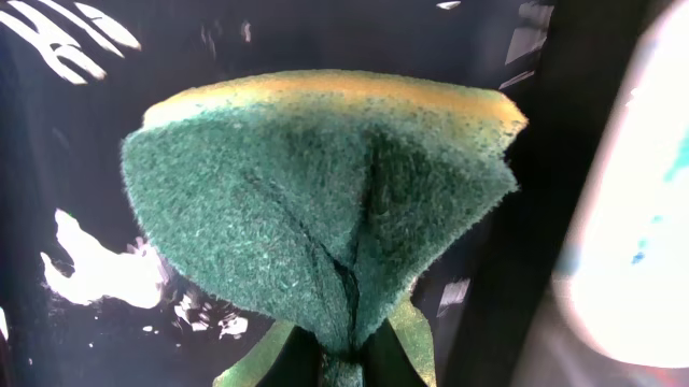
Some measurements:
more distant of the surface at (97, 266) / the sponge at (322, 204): the surface at (97, 266)
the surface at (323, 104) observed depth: 8.8 centimeters
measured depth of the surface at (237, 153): 8.8 centimeters
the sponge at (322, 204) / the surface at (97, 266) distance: 8.2 centimeters
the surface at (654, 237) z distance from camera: 15.4 centimeters
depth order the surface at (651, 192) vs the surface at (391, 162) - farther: the surface at (651, 192)
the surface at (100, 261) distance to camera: 11.2 centimeters
